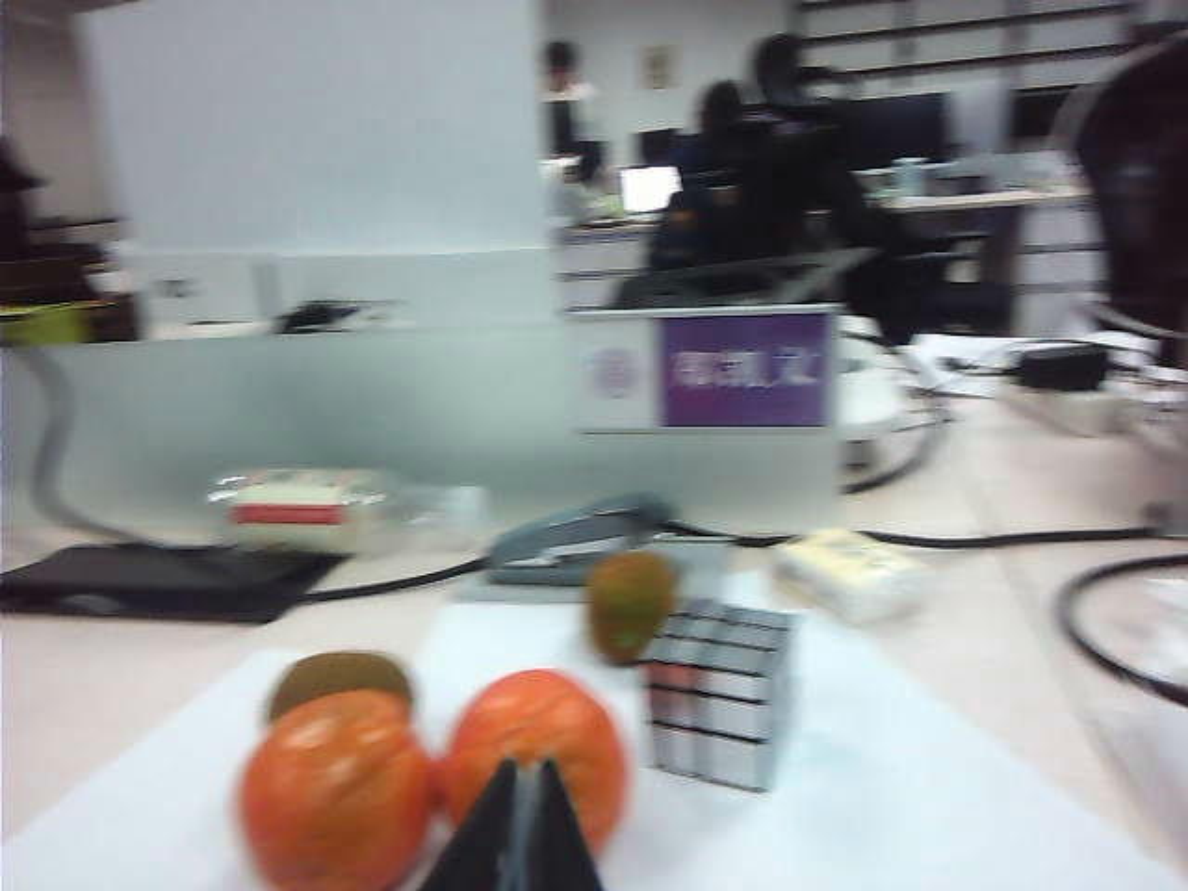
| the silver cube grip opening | 7 centimetres |
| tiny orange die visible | No |
